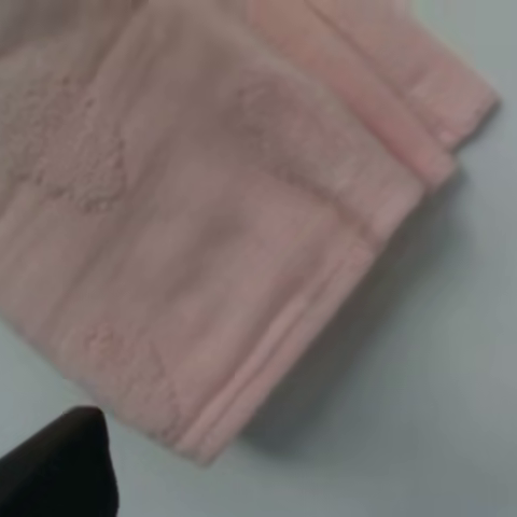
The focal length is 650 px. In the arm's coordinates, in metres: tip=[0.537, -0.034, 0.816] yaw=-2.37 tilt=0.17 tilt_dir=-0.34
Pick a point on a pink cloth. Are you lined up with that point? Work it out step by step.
Pink cloth: pixel (195, 204)
Where the gripper would land: (360, 295)
Error right in the picture ≈ -0.046 m
Error up in the picture ≈ 0.029 m
Picture right, in the arm's axes = (cos(yaw), sin(yaw)) = (cos(-2.37), sin(-2.37)) = (-0.717, -0.697)
Picture up, in the arm's axes = (-sin(yaw), cos(yaw)) = (0.697, -0.717)
Move = error right × picture right + error up × picture up = -0.046 × (-0.717, -0.697) + 0.029 × (0.697, -0.717) = (0.053, 0.011) m
Target = tip + move = (0.537, -0.034) + (0.053, 0.011) = (0.590, -0.023) m
Distance to move = √(0.053² + 0.011²) = 0.054 m
Lined up (within 0.02 m)? 0.054 ≥ 0.02, so no
